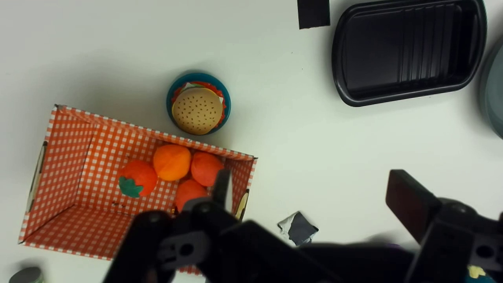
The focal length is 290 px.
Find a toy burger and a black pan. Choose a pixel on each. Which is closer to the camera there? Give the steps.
Toy burger: at (197, 110), depth ≈ 39.4 cm
Black pan: at (373, 55), depth ≈ 47.5 cm
Depths: 39.4 < 47.5
Closer: toy burger
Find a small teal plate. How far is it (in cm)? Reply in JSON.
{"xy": [179, 81], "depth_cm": 43.8}
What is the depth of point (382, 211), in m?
0.59
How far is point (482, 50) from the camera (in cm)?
46.3
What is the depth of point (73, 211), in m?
0.43
